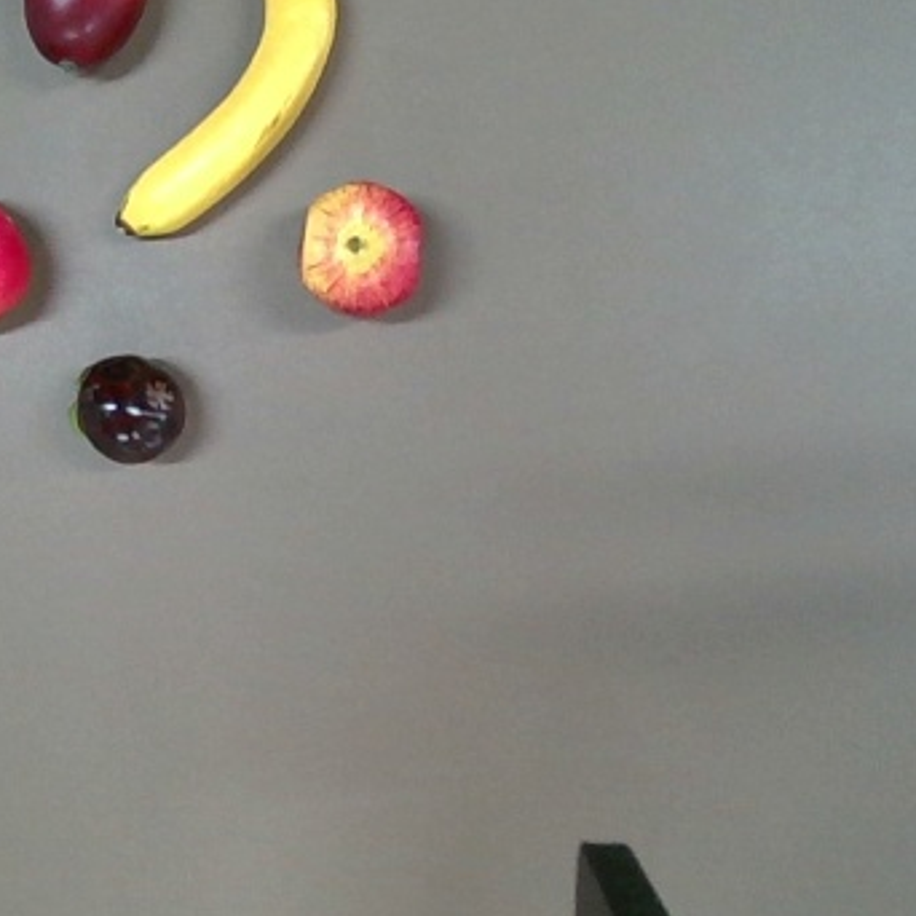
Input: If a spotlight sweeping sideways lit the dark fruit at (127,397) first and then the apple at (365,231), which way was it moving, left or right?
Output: right
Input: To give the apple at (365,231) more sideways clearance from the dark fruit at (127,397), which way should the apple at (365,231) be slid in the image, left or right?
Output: right
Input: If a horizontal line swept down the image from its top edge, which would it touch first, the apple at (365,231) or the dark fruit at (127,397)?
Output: the apple
